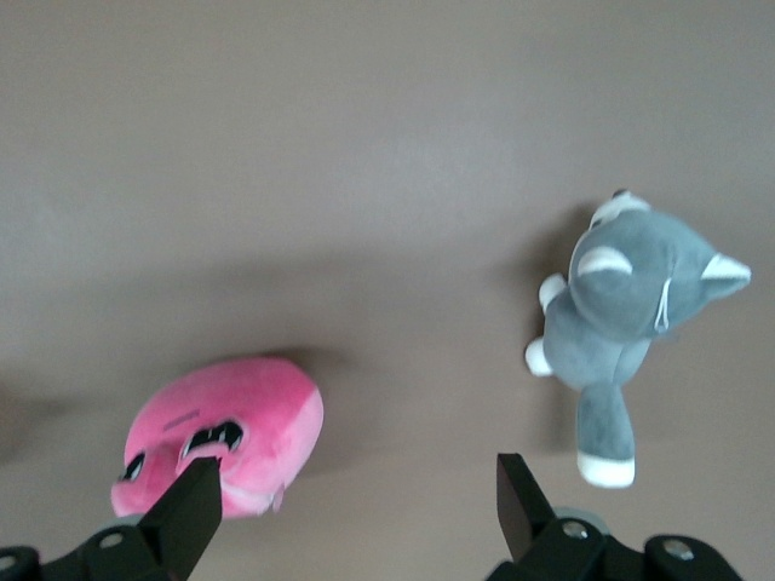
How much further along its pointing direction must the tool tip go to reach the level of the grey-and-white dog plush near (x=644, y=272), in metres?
0.213 metres
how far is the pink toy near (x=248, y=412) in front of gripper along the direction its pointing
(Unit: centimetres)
22.6 centimetres
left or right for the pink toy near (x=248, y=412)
left
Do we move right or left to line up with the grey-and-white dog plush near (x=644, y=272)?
right
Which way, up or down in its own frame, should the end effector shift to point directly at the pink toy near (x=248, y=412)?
down
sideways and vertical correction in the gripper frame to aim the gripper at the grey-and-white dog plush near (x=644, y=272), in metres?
right 0.216 metres and up 0.051 metres
